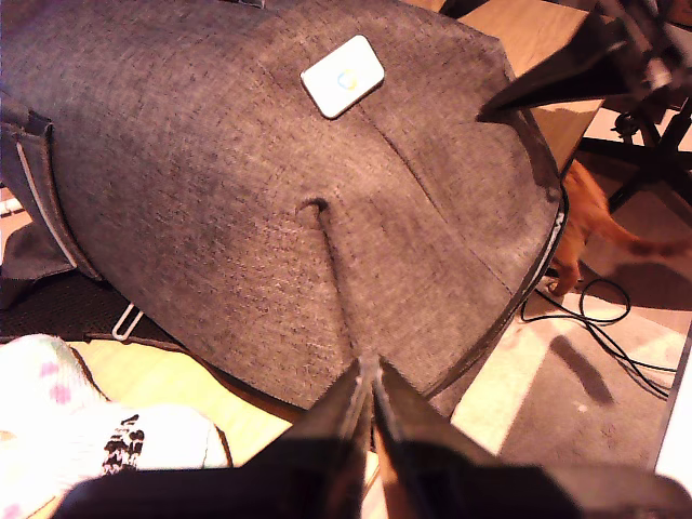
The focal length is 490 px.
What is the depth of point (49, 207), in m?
0.33
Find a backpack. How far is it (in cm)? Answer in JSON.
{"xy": [217, 195], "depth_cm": 24.8}
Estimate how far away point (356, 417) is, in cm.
10.2
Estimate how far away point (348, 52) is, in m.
0.27
